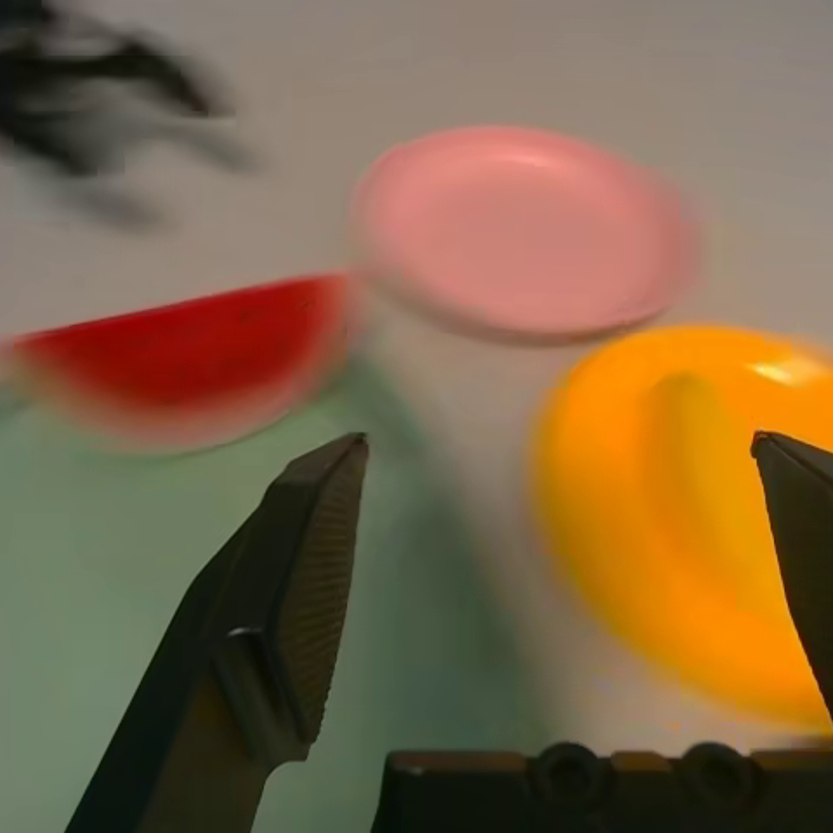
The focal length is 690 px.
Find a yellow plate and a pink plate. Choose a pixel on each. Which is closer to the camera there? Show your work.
Yellow plate: at (649, 498), depth: about 28.4 cm
Pink plate: at (519, 229), depth: about 39.2 cm
Depths: 28.4 < 39.2
Closer: yellow plate
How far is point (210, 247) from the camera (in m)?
0.359
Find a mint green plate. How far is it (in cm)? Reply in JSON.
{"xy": [84, 542], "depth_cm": 24.7}
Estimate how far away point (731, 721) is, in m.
0.241
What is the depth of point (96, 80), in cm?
42.0
